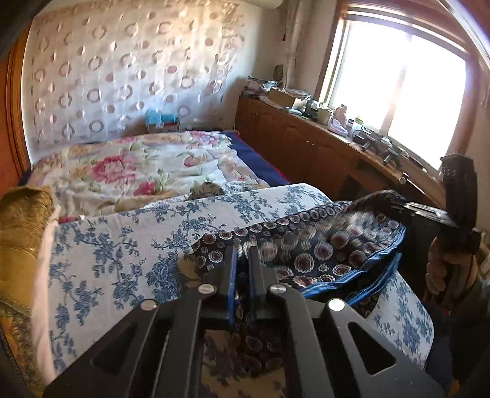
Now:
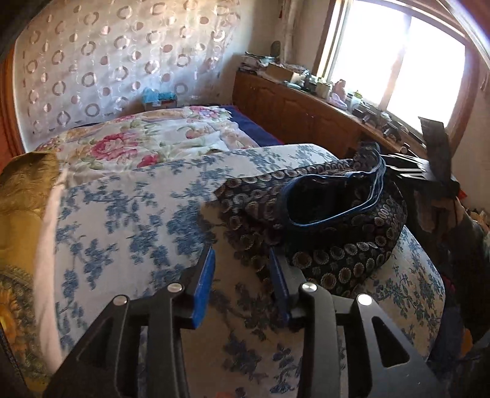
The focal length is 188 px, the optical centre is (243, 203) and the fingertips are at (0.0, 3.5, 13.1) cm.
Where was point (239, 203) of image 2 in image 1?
[212, 261]
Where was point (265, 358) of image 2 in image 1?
out of view
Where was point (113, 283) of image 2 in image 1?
[99, 323]
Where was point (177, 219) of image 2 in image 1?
[156, 270]
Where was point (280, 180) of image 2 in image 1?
[257, 234]
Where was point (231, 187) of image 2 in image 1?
[206, 244]
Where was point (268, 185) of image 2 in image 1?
[243, 241]
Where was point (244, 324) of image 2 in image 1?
[209, 372]
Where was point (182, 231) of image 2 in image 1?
[159, 283]
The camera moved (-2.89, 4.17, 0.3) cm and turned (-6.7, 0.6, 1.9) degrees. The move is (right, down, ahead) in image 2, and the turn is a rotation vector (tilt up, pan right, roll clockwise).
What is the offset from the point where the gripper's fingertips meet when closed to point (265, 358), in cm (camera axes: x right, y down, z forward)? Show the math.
In image 1: out of view, so can't triangulate
Estimated depth: about 11.3 cm
Right of the camera: about 1.8 cm
Down from the camera: about 12.6 cm
From the fingertips = (right, down, depth) - fingertips = (1.8, 12.6, 11.3) - (0.0, 3.5, 13.1) = (1.8, 9.1, -1.8) cm
Would closing now pinch that exact spot? no
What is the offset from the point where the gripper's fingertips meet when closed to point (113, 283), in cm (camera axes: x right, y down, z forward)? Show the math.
In image 1: (99, 323)
Lens distortion: too large to triangulate
Estimated depth: about 12.9 cm
Right of the camera: about -11.8 cm
Down from the camera: about 7.4 cm
From the fingertips = (right, down, depth) - fingertips = (-11.8, 7.4, 12.9) - (0.0, 3.5, 13.1) = (-11.8, 3.9, -0.2) cm
Would closing now pinch that exact spot? no
